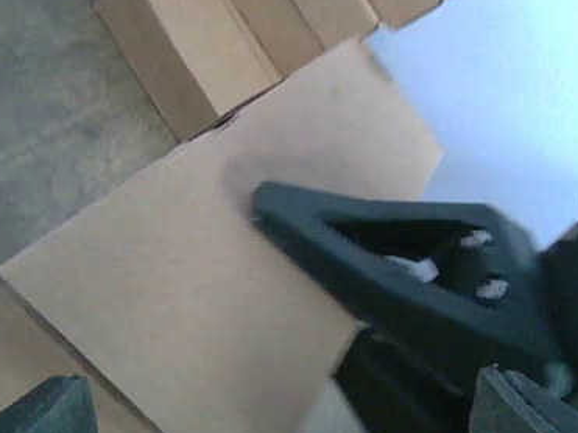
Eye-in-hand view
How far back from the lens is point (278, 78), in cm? From the viewpoint of this photo, point (278, 78) is 57 cm away.
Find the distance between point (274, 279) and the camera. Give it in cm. The depth of point (274, 279) is 15 cm.
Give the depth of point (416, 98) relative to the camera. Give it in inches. Measured from the camera, point (416, 98) is 26 in away.
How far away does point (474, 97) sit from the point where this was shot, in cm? Point (474, 97) lies at roughly 63 cm from the camera.
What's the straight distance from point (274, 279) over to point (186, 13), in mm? Point (274, 279) and point (186, 13) sit about 403 mm from each other.
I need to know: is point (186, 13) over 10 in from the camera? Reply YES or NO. YES
